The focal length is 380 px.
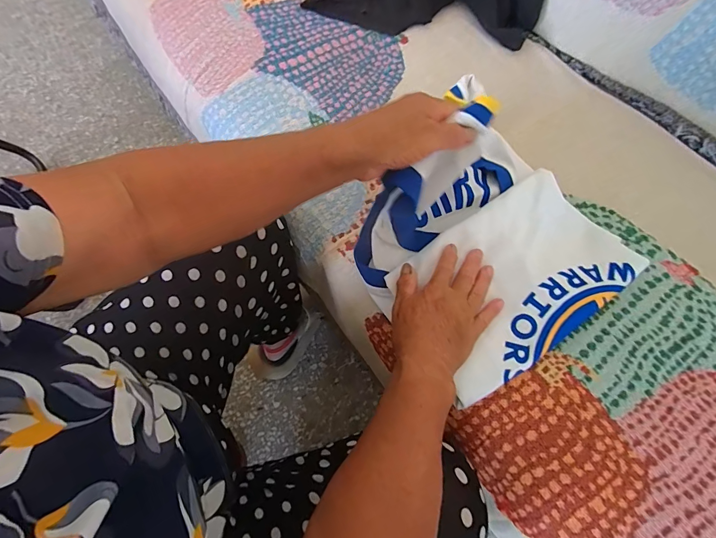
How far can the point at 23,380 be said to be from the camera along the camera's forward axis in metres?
0.22

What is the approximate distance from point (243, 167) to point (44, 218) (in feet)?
0.43

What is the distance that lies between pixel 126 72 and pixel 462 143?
1.27 meters

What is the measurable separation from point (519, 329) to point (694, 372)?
19.5 centimetres

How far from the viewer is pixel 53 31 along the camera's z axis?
1245mm

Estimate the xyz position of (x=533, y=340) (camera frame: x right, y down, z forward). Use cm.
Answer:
(19.1, 7.7, 41.6)

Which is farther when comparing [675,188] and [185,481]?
[675,188]

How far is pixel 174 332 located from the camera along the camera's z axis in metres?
0.44

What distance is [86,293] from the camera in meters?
0.28

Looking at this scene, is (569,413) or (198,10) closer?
(569,413)

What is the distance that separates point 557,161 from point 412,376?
1.420 ft

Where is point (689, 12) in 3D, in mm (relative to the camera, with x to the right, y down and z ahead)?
(483, -374, 549)

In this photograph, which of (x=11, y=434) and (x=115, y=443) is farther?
(x=115, y=443)

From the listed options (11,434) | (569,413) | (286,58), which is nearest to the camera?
(11,434)

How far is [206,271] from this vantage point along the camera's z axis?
43.7 cm

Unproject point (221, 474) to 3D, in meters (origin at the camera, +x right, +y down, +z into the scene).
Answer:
(-0.146, 0.219, 0.407)

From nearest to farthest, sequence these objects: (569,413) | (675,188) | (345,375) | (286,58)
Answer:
(569,413) < (675,188) < (286,58) < (345,375)

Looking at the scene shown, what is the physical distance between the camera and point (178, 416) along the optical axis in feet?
1.34

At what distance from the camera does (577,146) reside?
1.912ft

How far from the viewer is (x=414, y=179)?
1.144 feet

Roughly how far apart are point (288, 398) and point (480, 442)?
1.620ft

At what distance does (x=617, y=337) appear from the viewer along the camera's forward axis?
434 mm

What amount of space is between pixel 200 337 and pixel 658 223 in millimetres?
609
